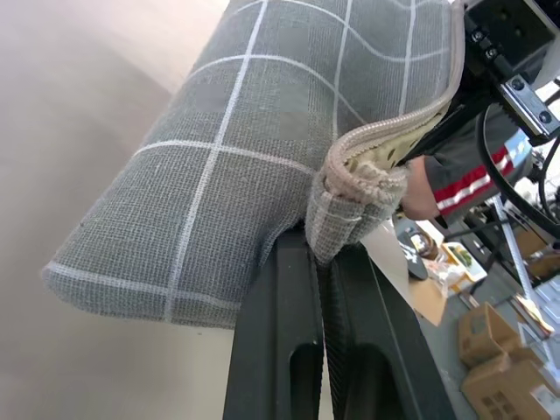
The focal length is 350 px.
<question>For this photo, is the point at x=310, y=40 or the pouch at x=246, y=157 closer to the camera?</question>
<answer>the pouch at x=246, y=157</answer>
